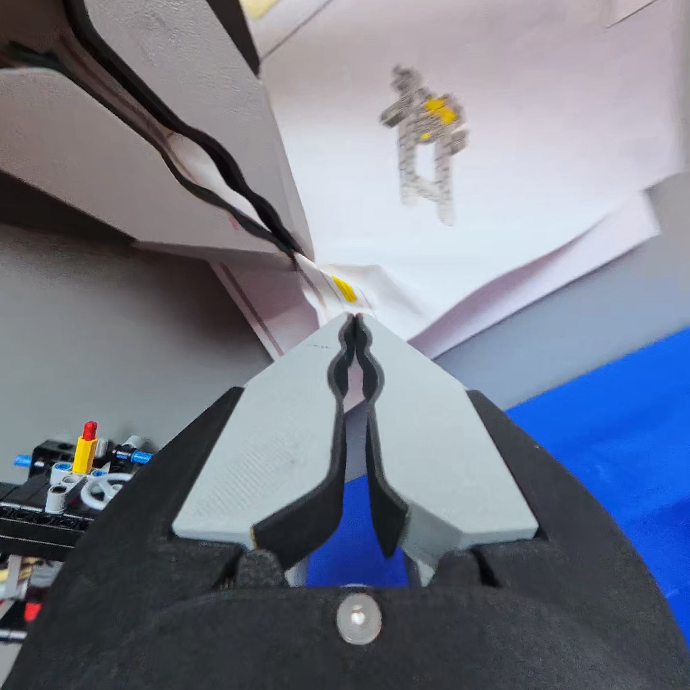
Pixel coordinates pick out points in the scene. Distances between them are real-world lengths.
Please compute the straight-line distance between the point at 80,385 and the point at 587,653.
around 21.5 centimetres
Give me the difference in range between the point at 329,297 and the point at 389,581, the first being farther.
around 2.5 centimetres
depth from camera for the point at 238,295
around 18.4 centimetres
